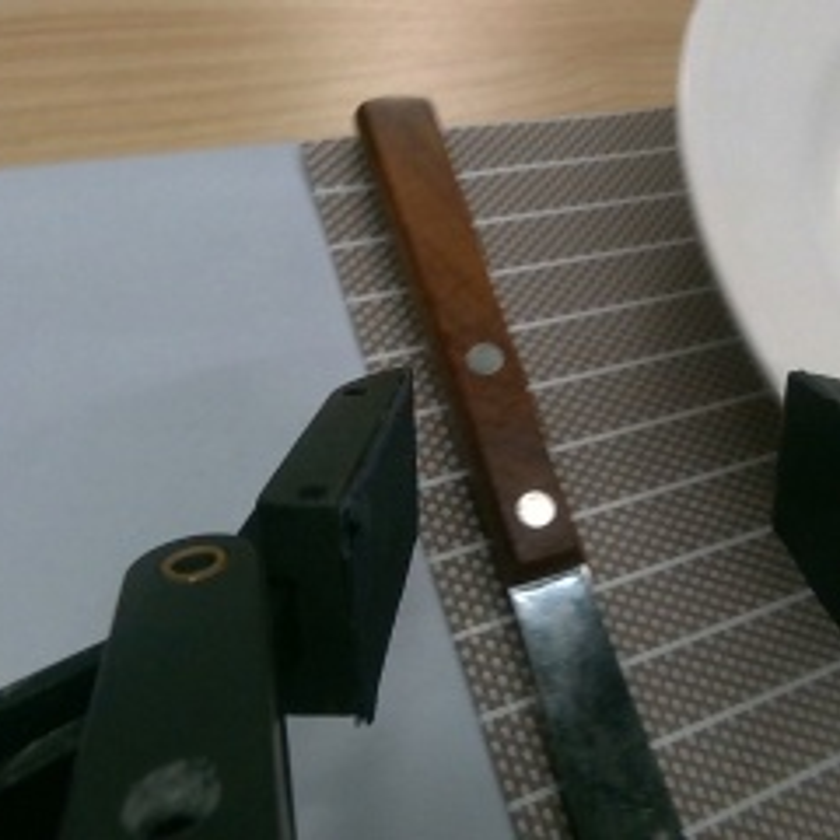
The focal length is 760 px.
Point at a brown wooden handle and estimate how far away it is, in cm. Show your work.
Pixel: (519, 495)
Endpoints: (436, 346), (506, 323)
Size in pixels = √((506 − 436)² + (346 − 323)²) = 74 px
Physical size ≈ 1.3 cm
Depth = focal length × physical size / size in pixels = 760 × 1.3 / 74 = 13.4 cm
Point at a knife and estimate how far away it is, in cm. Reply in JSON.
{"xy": [617, 796], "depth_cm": 11.3}
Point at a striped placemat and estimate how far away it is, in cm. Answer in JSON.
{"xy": [792, 761], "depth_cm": 12.2}
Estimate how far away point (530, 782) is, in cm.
11.3
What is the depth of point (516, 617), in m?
0.122
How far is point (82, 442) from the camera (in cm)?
12.3
